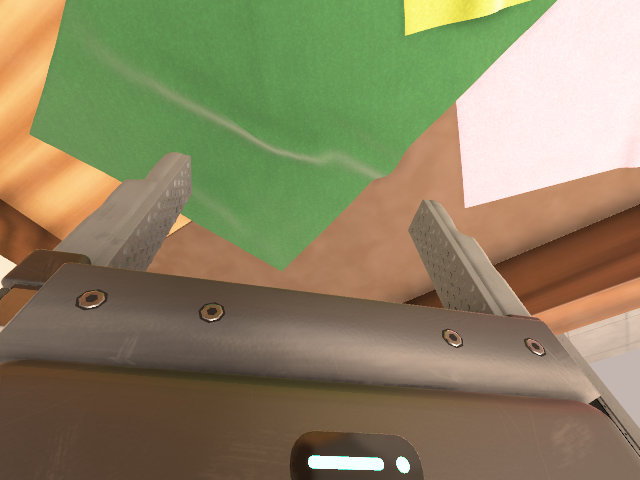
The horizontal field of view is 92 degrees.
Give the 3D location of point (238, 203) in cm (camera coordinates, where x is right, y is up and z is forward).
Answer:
(-9.2, 4.1, 34.8)

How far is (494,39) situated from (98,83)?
0.347m

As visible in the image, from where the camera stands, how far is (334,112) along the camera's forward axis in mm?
293

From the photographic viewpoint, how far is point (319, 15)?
0.250m

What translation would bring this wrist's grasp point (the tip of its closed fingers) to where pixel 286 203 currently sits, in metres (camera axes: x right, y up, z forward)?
(-0.033, 0.020, 0.201)

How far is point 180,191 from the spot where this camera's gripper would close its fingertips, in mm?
58

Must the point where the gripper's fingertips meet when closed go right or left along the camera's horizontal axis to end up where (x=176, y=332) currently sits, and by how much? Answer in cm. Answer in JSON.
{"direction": "left", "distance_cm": 2.0}

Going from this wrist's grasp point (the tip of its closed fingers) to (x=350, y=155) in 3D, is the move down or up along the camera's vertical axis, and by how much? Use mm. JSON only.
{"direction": "up", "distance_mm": 63}

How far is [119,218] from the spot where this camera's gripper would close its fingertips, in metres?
0.082

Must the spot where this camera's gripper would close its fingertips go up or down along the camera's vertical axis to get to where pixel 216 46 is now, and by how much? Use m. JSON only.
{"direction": "up", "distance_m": 0.142}

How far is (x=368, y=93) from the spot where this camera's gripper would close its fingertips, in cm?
18.4

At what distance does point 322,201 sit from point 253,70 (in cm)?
14.7

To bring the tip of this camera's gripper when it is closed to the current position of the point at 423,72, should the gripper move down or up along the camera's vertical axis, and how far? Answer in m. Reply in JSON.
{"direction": "up", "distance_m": 0.129}

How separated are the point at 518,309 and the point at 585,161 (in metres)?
0.344

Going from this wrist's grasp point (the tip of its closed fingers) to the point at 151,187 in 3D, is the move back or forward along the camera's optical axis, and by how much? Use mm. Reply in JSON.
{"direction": "back", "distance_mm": 43}

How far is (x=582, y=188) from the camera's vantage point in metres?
0.357

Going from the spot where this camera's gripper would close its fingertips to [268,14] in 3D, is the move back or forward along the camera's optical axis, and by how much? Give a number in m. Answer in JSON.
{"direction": "forward", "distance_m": 0.095}

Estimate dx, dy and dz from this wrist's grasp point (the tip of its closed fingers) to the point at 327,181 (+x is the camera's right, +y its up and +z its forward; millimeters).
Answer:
(13, 43, 186)

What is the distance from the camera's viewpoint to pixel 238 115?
0.284 meters

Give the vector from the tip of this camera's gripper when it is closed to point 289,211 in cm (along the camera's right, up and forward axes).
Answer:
(-3.1, 1.2, 20.7)
